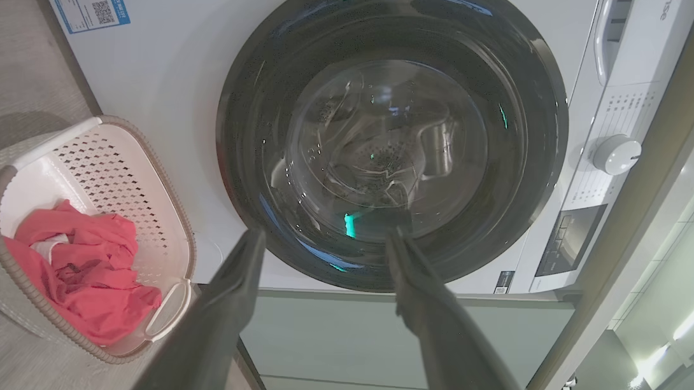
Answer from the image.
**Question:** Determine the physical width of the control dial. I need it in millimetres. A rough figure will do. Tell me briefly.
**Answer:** About 56 millimeters.

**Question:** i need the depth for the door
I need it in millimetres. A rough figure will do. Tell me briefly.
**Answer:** Depth: 422 millimeters.

